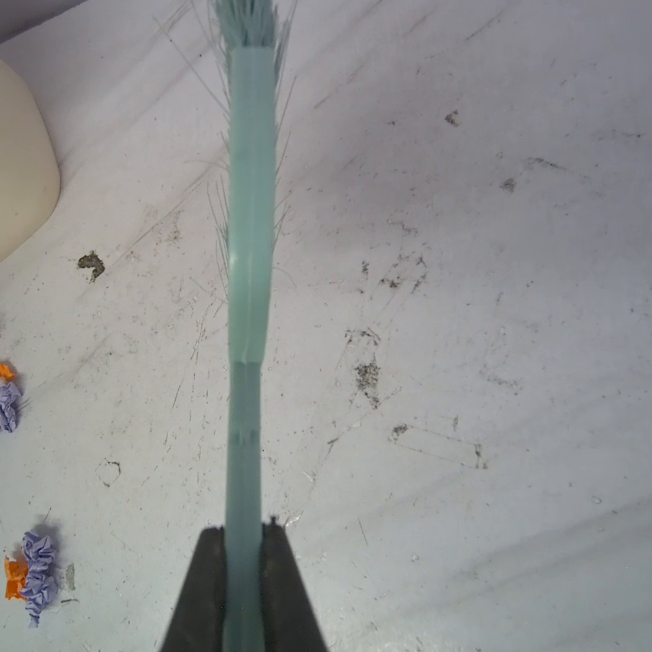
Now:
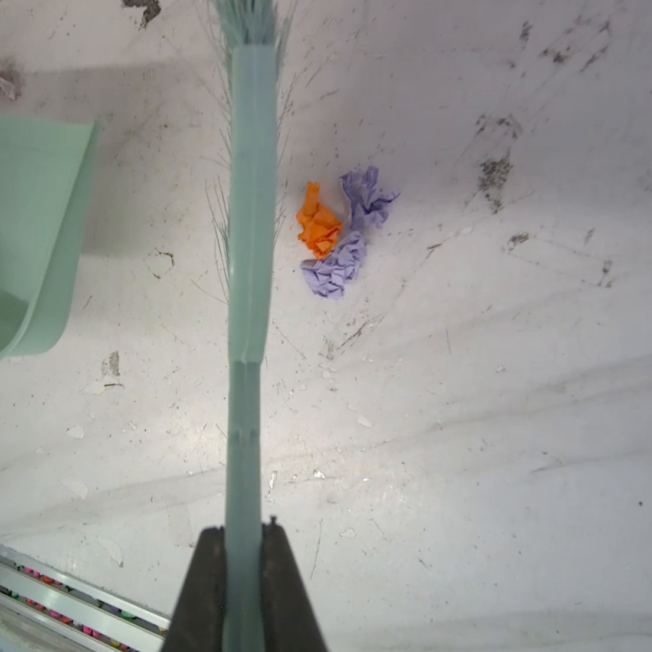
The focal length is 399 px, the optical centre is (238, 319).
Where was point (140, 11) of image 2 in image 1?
[90, 270]
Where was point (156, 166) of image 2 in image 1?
[104, 386]
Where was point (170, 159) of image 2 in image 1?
[115, 380]
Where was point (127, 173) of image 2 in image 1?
[81, 393]
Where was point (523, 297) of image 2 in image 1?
[416, 483]
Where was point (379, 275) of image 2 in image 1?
[292, 470]
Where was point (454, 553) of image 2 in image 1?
out of view
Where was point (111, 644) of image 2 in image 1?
out of view
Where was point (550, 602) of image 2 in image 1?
out of view
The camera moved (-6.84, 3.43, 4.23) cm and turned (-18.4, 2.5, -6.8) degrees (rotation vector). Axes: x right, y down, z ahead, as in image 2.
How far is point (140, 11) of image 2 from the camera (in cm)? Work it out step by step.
Match in image 1: (90, 270)
Lens distortion: small, but non-square pixels can throw off triangulation
Depth by eye ≈ 28.0 cm
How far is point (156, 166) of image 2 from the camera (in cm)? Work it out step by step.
Match in image 1: (104, 386)
Lens distortion: small, but non-square pixels can throw off triangulation
Depth by eye ≈ 28.8 cm
